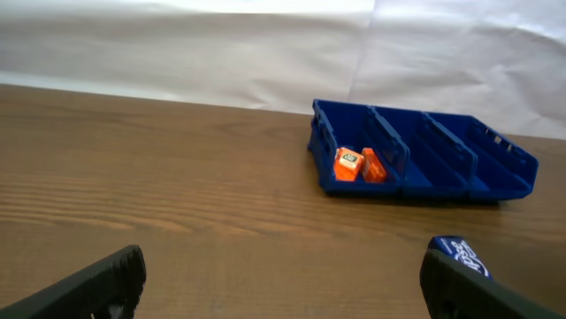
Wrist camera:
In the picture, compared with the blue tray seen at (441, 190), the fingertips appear lower.
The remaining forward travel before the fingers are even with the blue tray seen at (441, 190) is 0.271 meters.
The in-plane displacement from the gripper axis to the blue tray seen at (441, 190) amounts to 0.207 meters to the right and 0.136 meters down.
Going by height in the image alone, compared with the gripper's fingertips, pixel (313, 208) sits higher.
